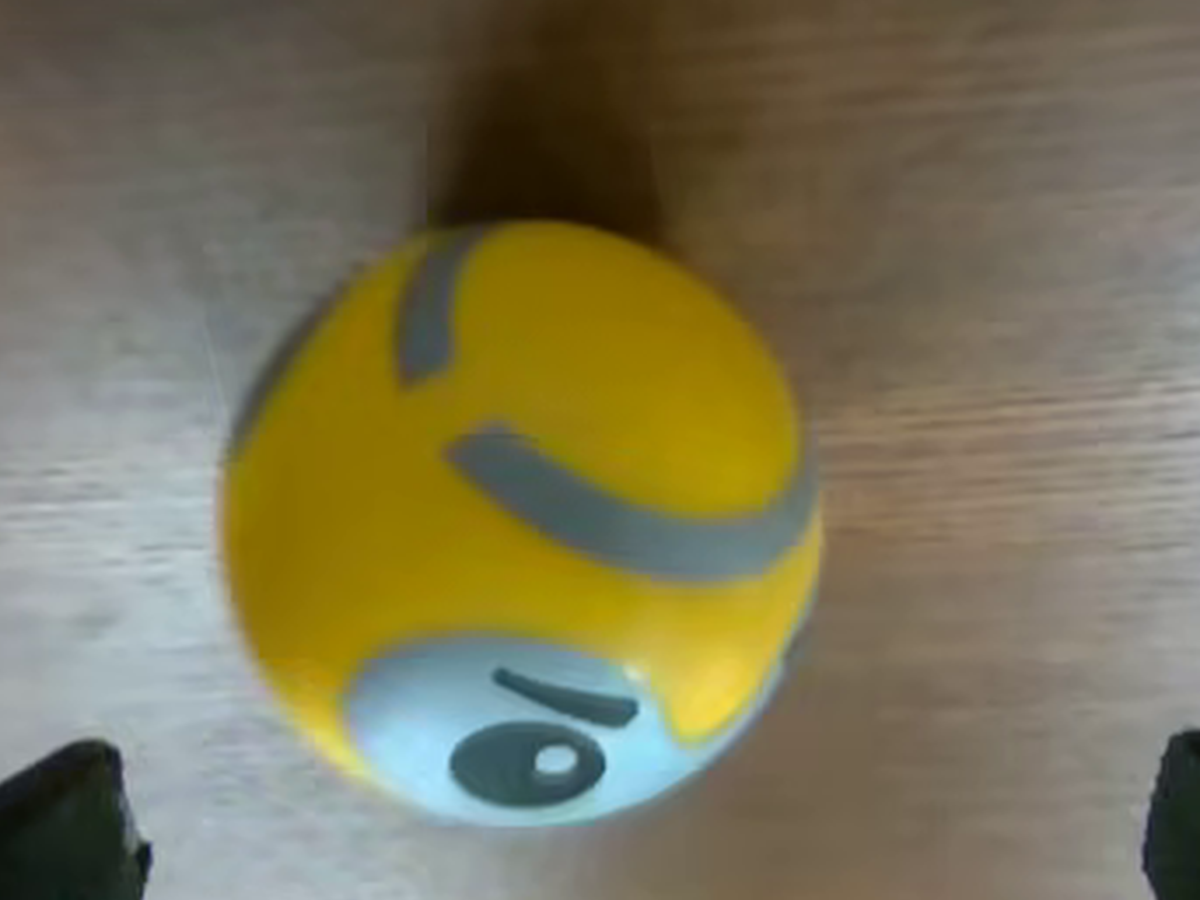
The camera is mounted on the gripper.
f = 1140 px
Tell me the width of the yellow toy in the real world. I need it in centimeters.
Around 5.1 centimetres.
